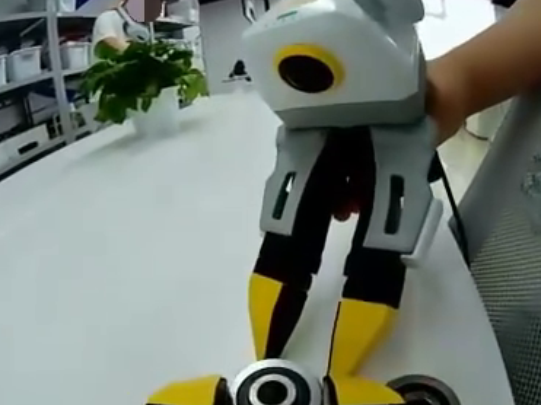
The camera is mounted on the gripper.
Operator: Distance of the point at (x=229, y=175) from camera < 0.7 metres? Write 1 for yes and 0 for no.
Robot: 1
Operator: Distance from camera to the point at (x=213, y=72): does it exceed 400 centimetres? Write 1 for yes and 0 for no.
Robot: 1
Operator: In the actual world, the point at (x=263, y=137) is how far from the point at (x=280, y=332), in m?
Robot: 0.504
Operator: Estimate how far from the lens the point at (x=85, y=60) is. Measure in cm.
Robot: 216.6
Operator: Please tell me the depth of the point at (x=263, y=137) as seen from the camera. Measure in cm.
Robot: 60.8
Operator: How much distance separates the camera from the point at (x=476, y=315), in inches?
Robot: 5.9
